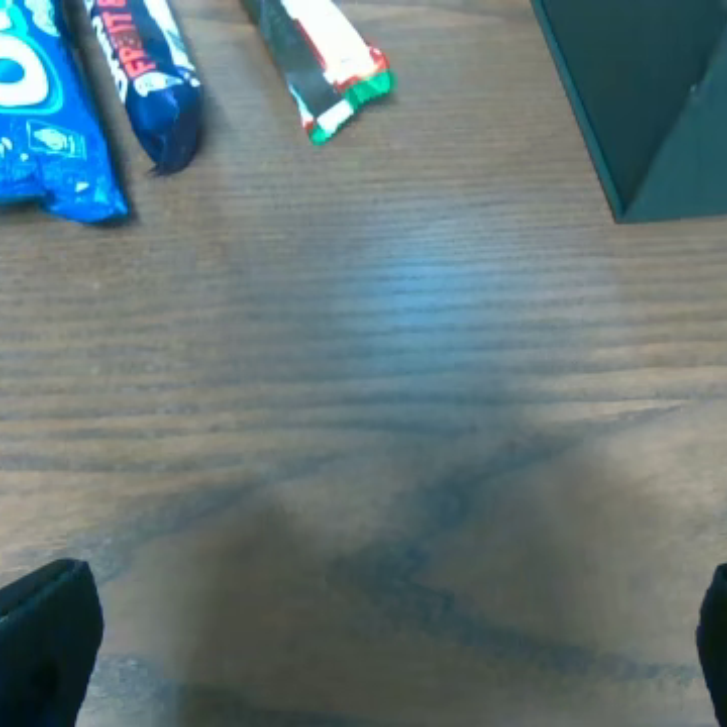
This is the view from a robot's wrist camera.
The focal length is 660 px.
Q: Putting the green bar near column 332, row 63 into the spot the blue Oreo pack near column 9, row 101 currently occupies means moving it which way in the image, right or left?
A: left
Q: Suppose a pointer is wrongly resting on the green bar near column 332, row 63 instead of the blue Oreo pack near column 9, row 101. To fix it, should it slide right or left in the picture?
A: left
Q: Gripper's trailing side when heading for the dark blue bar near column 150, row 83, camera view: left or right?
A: right
